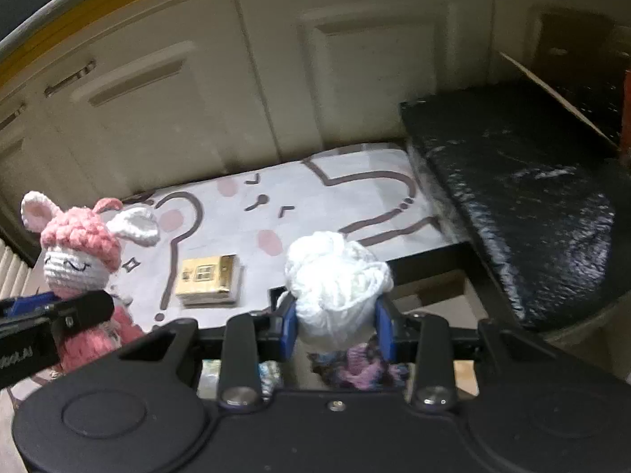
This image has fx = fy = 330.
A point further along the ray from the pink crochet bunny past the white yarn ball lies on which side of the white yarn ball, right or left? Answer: Right
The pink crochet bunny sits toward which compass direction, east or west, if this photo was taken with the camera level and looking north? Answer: West
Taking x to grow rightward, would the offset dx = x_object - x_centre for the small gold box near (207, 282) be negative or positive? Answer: Negative
